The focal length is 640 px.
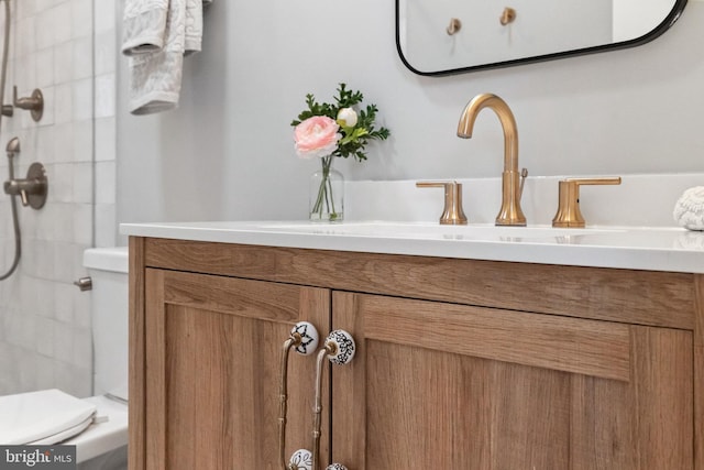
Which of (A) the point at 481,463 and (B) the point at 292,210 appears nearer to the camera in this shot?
(A) the point at 481,463

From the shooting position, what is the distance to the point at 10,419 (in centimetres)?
134

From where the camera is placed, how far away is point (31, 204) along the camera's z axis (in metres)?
2.24

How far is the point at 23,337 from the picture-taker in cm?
224

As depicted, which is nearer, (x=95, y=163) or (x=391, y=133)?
(x=391, y=133)

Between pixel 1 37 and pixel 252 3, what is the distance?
122 centimetres

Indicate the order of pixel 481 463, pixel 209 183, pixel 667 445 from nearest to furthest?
pixel 667 445 < pixel 481 463 < pixel 209 183

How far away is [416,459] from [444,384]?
0.32ft

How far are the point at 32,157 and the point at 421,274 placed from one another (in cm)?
196

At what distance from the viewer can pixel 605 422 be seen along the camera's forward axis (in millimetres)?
583

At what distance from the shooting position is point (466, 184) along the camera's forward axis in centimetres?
119

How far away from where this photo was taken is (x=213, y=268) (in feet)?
3.14

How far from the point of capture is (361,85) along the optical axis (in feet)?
4.51

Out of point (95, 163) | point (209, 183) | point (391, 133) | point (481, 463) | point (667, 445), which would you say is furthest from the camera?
point (95, 163)

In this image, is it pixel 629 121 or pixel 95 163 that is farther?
pixel 95 163

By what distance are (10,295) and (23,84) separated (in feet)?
2.45

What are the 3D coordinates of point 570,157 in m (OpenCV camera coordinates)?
(0.37, -0.13, 1.09)

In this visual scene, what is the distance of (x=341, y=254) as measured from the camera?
794mm

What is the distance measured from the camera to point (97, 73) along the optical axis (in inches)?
82.7

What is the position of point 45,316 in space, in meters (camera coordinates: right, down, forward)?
(-1.04, 0.28, 2.18)

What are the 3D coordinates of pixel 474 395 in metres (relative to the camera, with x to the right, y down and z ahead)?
(0.13, 0.17, 0.67)

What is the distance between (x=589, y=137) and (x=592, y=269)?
0.54m

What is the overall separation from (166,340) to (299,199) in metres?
0.55
